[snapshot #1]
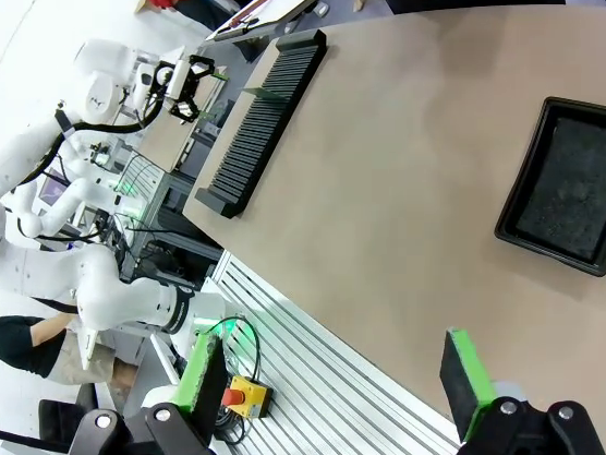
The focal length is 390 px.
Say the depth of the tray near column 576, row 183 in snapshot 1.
357 millimetres.
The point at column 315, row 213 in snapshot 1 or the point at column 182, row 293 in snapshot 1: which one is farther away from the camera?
The point at column 182, row 293 in snapshot 1.
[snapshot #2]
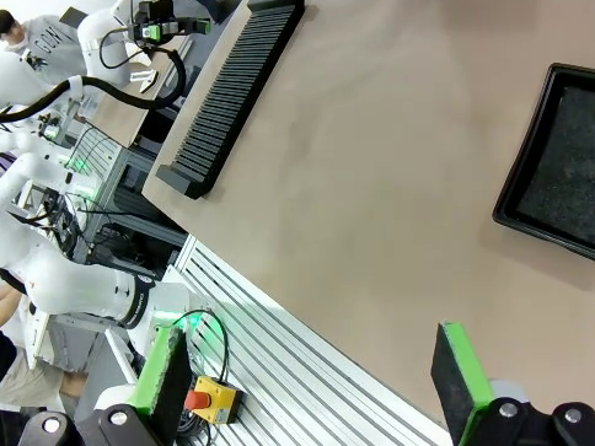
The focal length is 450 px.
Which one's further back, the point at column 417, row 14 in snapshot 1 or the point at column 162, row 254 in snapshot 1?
The point at column 162, row 254 in snapshot 1.
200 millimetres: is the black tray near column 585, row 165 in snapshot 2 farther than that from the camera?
Yes.
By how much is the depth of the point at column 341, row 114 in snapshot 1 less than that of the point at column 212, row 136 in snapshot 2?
152 millimetres.
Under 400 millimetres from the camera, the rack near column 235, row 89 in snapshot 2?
No.
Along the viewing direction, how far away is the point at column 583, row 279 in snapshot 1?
330 millimetres.
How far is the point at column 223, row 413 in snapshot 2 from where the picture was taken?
788 millimetres.
